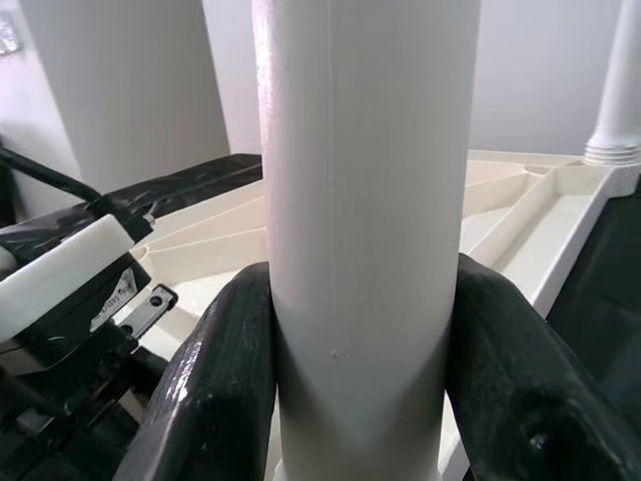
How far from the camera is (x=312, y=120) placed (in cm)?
6.0

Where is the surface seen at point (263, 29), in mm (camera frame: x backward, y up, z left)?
(-64, 33, 9)

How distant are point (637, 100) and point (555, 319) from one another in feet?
1.08

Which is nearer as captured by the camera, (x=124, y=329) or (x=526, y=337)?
(x=526, y=337)

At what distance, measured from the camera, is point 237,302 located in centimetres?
7.0

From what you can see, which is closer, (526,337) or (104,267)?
(526,337)

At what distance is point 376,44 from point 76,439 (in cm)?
19.8

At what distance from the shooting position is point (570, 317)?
24.0cm

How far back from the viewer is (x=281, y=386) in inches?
2.99

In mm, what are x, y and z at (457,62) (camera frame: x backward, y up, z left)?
(-60, 26, -20)

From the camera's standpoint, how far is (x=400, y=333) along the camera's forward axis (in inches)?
2.54

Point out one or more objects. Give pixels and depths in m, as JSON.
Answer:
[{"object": "upright table leg", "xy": [365, 201], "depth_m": 0.060}]

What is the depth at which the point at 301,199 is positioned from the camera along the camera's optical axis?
2.49 inches

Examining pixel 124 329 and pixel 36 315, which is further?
pixel 124 329

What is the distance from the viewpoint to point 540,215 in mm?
371

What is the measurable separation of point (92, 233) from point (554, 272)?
0.26m

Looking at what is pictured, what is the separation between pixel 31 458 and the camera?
173 mm
